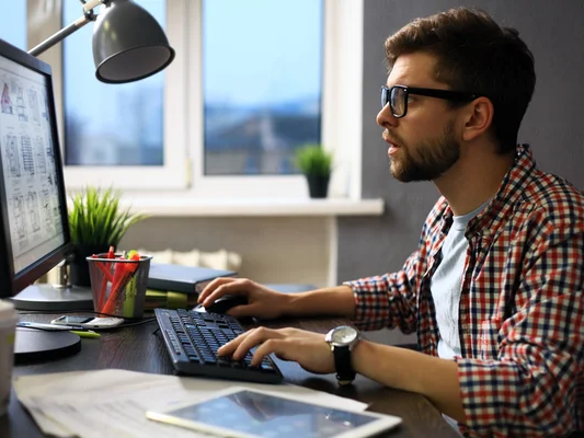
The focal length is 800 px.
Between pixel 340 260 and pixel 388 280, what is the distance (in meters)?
0.99

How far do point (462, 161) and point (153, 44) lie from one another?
1.93 feet

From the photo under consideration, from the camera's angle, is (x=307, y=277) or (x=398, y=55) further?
(x=307, y=277)

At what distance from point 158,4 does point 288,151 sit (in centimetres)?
69

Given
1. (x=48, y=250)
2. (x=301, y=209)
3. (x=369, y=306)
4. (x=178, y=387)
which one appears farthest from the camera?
(x=301, y=209)

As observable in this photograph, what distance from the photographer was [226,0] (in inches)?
111

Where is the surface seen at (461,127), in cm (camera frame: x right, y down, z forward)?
(30, -16, 142)

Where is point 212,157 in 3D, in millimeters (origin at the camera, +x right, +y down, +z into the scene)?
(-289, -223, 2889)

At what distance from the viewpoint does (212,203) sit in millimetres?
2593

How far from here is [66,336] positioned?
3.79 ft

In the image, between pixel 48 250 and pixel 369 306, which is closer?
pixel 48 250

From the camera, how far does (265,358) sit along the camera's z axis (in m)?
1.03

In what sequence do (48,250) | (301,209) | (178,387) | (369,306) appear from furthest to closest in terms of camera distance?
1. (301,209)
2. (369,306)
3. (48,250)
4. (178,387)

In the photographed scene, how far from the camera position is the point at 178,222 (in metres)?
2.67

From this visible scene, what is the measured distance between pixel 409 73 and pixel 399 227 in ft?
4.03

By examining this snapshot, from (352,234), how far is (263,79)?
667 millimetres

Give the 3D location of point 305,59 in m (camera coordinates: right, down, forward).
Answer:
(0.05, -0.57, 2.86)

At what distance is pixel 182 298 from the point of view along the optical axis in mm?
1527

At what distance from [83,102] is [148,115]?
226 mm

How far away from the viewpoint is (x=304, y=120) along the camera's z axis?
2903 mm

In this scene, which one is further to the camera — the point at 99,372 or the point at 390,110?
the point at 390,110

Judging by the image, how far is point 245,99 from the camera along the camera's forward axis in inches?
113

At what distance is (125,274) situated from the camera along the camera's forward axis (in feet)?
4.43
